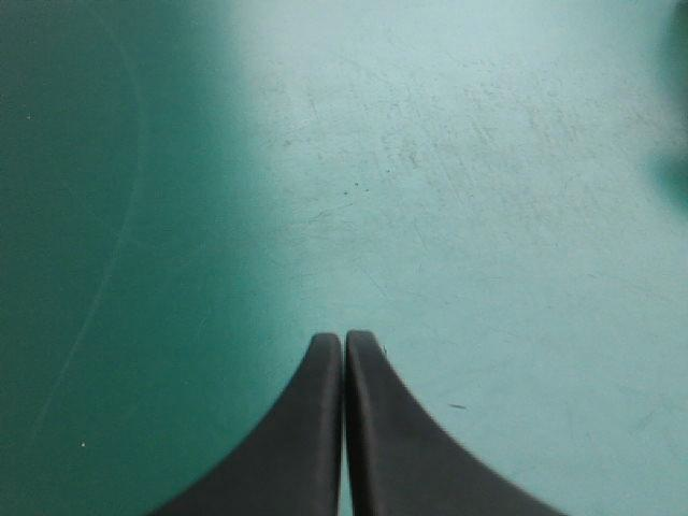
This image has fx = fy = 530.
estimated depth of the teal-green cover near (484, 161): 42 centimetres.
estimated depth of the spot at (255, 326): 32 centimetres.
estimated depth of the spot at (595, 285): 34 centimetres.
estimated depth of the spot at (234, 172): 41 centimetres.
estimated depth of the spot at (538, 176): 41 centimetres.
estimated depth of the spot at (457, 114): 46 centimetres.
